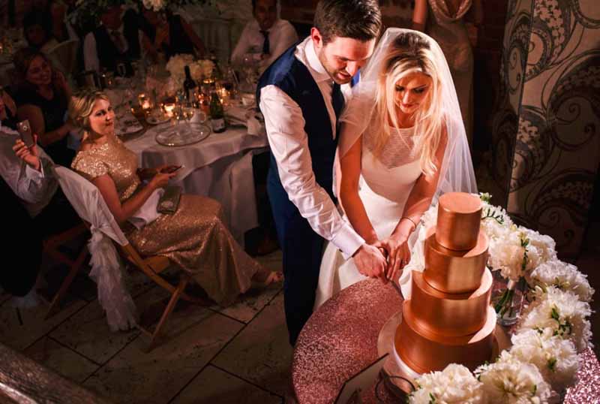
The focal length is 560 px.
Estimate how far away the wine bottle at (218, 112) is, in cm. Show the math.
Edges: (213, 92), (220, 132)
Real size ≈ 25.1 cm
Size in the image = √((220 - 213)² + (132 - 92)²) = 41 px
Depth = focal length · real size / size in the image = 560 · 25.1 / 41 = 342.8 cm
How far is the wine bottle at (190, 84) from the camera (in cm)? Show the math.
Edges: (188, 66), (187, 98)
Real size ≈ 21.9 cm
Size in the image = √((188 - 187)² + (98 - 66)²) = 32 px
Depth = focal length · real size / size in the image = 560 · 21.9 / 32 = 383.2 cm
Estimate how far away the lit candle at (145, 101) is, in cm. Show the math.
Edges: (141, 92), (147, 110)
Real size ≈ 11.7 cm
Size in the image = √((147 - 141)² + (110 - 92)²) = 19 px
Depth = focal length · real size / size in the image = 560 · 11.7 / 19 = 344.8 cm
